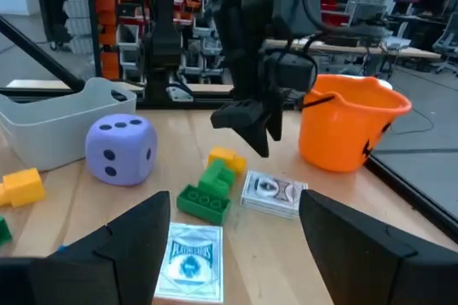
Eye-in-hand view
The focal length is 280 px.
> Give me the width of the purple die, please. In metres, please.
0.098 m.
> How much jaw opening does the green studded plastic block at column 203, row 204 require? In metres, please.
0.035 m.
> Estimate depth: the purple die. In metres, please.
0.358 m.
